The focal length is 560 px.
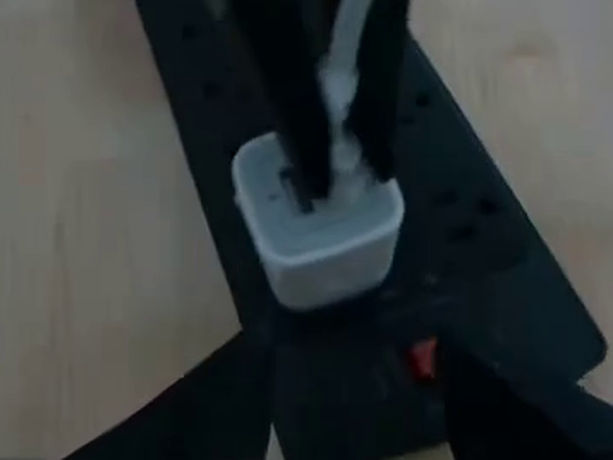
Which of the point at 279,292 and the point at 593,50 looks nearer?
the point at 279,292

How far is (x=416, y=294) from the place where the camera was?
176mm

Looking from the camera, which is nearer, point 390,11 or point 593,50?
point 390,11

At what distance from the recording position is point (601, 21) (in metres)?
0.267

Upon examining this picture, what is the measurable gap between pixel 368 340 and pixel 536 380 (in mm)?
92

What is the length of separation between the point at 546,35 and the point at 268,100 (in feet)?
0.652

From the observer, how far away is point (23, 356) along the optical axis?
0.182m

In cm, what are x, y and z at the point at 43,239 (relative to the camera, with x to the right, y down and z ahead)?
(-9.7, 0.4, 20.4)

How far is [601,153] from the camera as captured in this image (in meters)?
0.228

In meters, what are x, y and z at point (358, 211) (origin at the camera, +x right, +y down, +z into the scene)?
(0.014, -0.005, 0.151)

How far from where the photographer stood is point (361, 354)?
168 mm

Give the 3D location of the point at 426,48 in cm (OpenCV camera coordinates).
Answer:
(5.4, -8.1, 25.6)

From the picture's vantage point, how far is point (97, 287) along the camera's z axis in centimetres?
19.5

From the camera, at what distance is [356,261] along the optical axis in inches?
6.15

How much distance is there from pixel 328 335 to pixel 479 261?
0.053 m

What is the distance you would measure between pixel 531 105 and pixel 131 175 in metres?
0.168

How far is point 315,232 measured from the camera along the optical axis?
0.150 m

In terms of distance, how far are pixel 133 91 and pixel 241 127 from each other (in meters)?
0.066

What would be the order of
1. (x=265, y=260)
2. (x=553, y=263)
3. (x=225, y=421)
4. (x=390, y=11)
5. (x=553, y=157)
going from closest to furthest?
(x=225, y=421) < (x=390, y=11) < (x=265, y=260) < (x=553, y=263) < (x=553, y=157)

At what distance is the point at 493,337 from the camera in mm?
164

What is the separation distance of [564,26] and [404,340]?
0.183m

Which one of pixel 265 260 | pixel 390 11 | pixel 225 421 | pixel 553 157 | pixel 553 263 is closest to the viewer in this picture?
pixel 225 421

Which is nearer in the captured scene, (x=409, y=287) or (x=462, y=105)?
(x=409, y=287)
